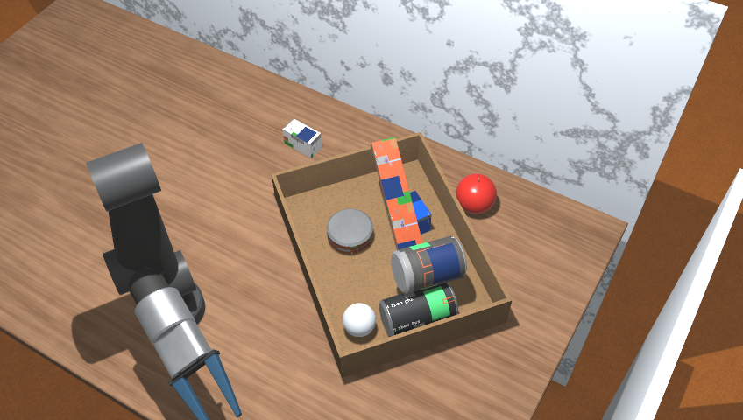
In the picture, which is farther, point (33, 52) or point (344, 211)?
point (33, 52)

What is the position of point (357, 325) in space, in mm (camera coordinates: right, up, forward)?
(-24, -192, 1342)

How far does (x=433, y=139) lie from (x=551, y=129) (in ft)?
0.94

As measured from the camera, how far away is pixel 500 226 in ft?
4.99

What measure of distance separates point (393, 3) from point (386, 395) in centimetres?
70.1

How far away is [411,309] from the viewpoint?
134.0 centimetres

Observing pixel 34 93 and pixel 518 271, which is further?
pixel 34 93

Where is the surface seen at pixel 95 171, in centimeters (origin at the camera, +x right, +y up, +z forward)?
(-36.7, 5.1, 108.1)

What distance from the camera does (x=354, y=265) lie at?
1.47 m

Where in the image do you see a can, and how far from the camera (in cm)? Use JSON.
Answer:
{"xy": [418, 308], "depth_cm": 134.2}

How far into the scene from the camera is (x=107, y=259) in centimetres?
125.0

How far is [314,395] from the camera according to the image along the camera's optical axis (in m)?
1.32

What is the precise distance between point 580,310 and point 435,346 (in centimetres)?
26.5

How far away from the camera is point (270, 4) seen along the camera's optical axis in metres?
1.67

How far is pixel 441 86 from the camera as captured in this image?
1.58 metres

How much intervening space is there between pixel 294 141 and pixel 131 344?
505 millimetres

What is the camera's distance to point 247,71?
1.78 meters

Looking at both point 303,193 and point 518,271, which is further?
point 303,193
